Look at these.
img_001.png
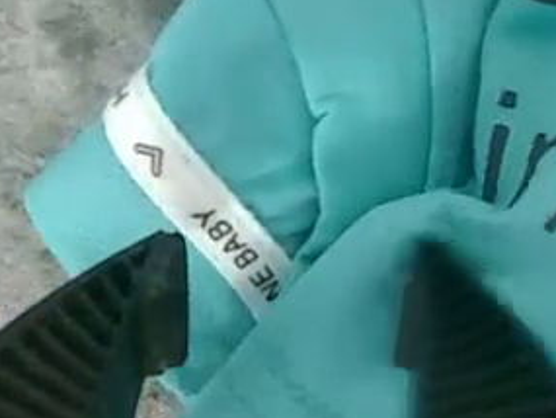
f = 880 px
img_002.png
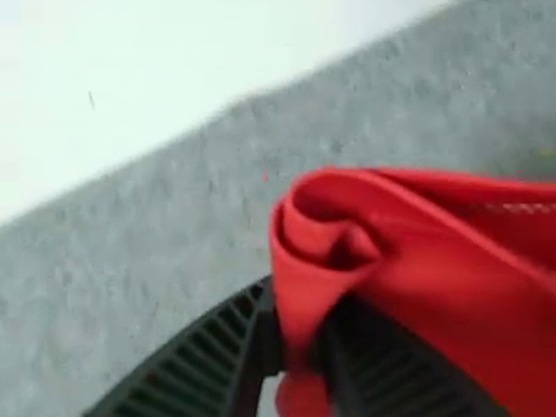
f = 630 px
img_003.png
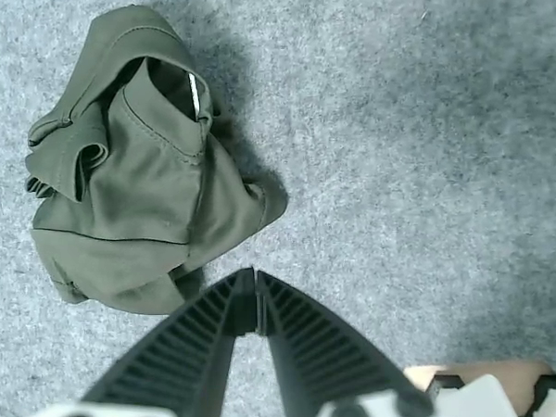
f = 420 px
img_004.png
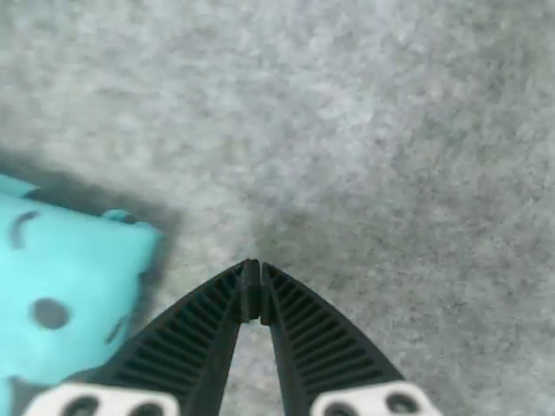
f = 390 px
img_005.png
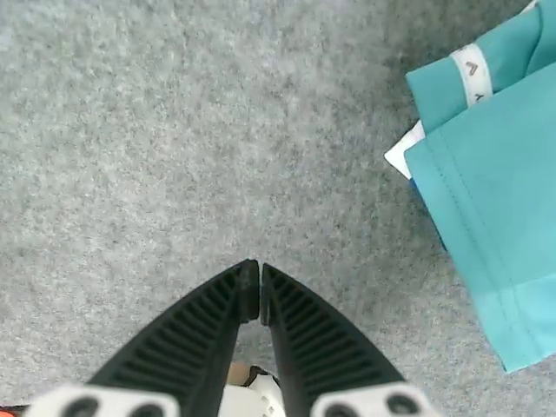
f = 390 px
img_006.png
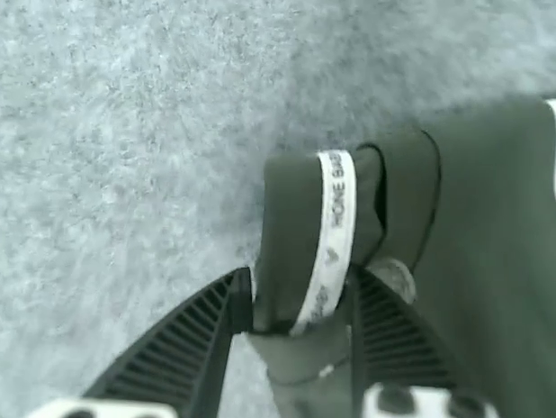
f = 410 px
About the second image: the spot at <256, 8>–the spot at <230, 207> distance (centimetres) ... 10.7
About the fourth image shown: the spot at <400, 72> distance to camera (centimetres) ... 12.3
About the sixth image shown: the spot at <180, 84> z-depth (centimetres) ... 16.4
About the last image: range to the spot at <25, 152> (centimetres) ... 16.9
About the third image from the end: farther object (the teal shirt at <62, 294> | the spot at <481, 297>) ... spot at <481, 297>
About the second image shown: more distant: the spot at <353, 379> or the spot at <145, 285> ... spot at <145, 285>
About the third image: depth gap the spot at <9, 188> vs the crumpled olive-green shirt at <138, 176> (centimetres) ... 8.2
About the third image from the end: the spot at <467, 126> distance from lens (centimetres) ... 12.8
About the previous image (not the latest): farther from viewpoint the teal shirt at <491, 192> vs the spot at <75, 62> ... spot at <75, 62>
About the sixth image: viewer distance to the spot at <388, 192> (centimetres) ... 13.6
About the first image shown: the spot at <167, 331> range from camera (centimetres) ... 12.2
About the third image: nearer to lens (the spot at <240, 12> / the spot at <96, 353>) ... spot at <240, 12>
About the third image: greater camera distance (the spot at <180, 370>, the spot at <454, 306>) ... spot at <454, 306>
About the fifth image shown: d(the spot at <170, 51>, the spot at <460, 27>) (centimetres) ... 13.5
